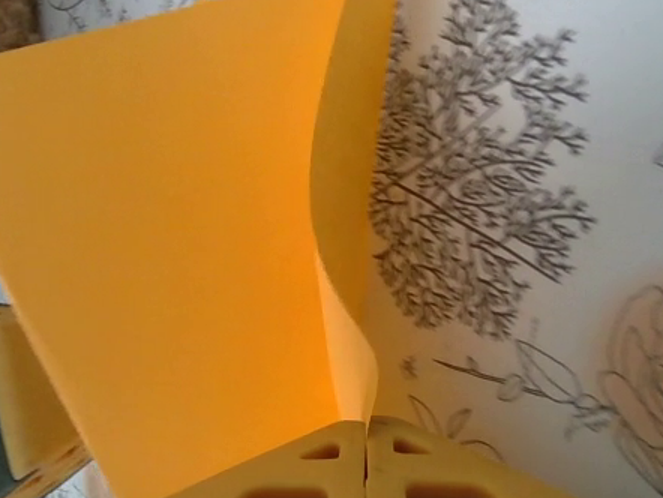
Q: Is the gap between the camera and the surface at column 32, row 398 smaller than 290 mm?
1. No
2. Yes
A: 2
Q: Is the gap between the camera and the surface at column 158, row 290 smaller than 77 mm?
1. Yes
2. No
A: 2
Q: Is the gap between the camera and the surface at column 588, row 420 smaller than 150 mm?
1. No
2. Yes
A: 2
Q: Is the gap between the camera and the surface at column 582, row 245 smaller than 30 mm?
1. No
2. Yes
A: 1
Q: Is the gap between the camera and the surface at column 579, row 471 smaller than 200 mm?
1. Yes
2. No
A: 1
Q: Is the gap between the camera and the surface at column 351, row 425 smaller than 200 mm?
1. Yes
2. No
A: 1
